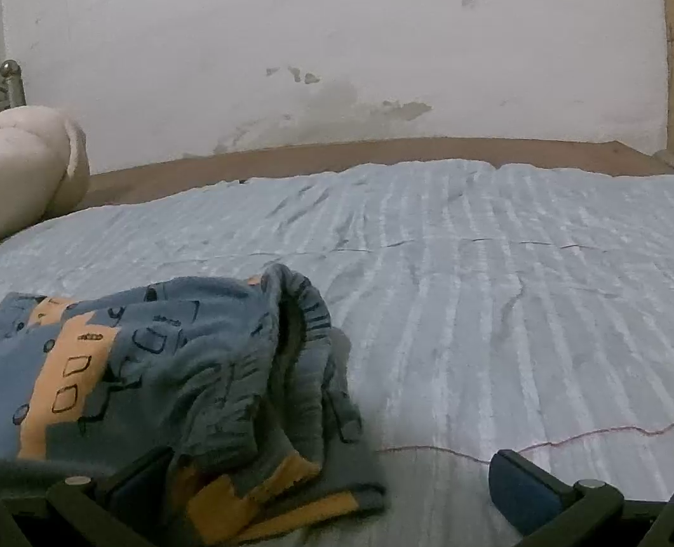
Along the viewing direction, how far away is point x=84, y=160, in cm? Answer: Maybe 92.1 cm.
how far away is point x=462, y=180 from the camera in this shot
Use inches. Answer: That's 19.1 in.
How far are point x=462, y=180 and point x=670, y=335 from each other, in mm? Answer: It comes to 315 mm.
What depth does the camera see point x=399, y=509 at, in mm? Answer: That's 130 mm.
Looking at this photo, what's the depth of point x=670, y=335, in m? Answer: Roughly 0.198 m.
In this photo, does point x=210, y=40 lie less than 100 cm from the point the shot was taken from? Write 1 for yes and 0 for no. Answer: 0
